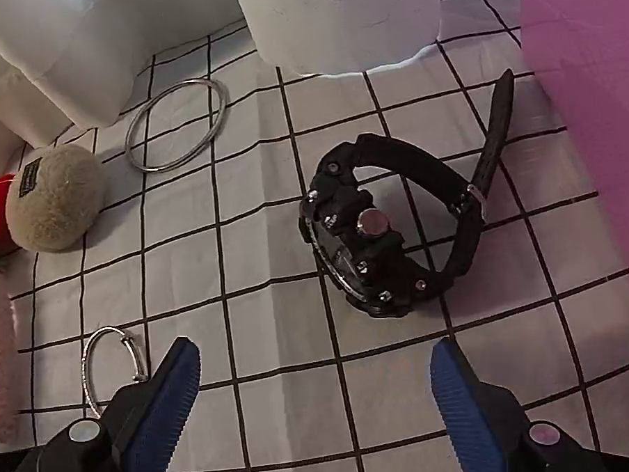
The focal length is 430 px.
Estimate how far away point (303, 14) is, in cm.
18.9
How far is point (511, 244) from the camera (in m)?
0.17
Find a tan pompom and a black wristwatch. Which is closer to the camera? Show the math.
Tan pompom: at (56, 195), depth: about 21.0 cm
Black wristwatch: at (349, 232), depth: about 13.9 cm
Comparison: 13.9 < 21.0
Answer: black wristwatch
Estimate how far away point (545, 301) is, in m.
0.16
